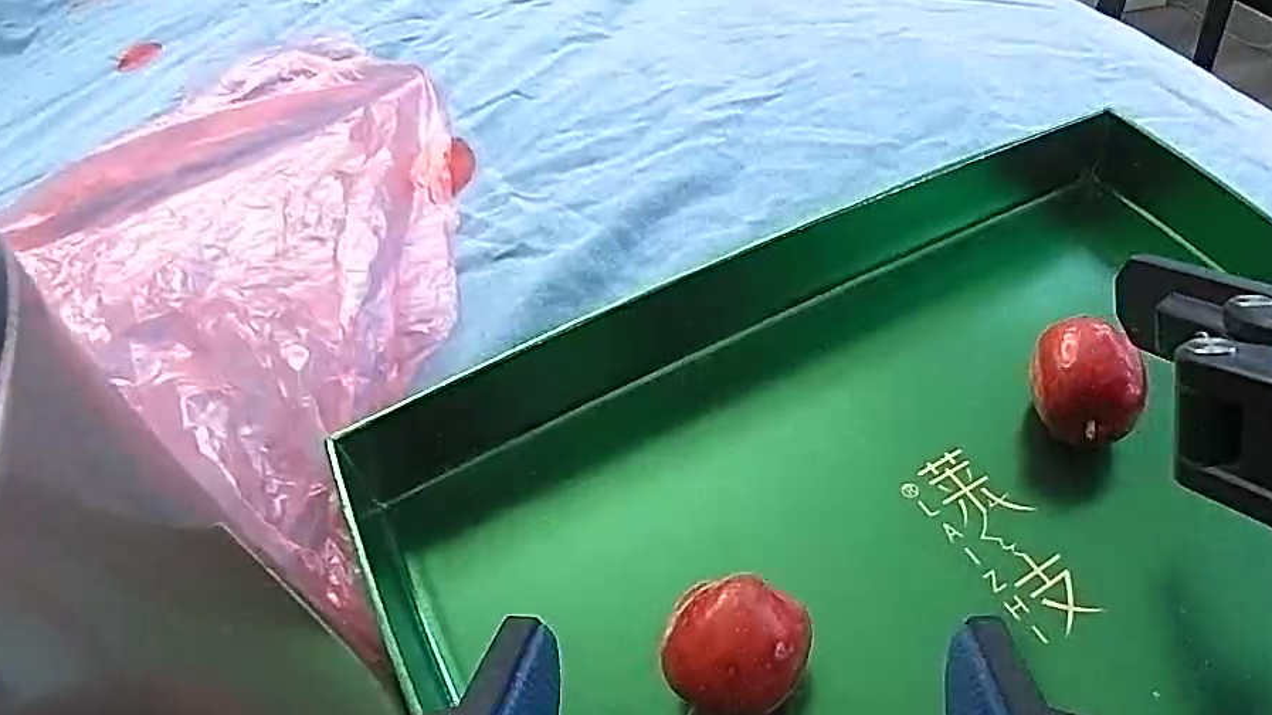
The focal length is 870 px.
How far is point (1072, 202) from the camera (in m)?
0.309
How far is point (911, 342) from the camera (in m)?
0.267
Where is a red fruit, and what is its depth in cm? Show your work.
Location: (1091, 386)
Edge pixels: (1075, 317), (1100, 443)
Span in the image = sqrt((1100 - 1075)^2 + (443 - 317)^2) = 128 px
Real span: about 3.5 cm
Distance = focal length * real span / span in the image = 870 * 3.5 / 128 = 23.8 cm
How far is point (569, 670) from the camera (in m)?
0.205
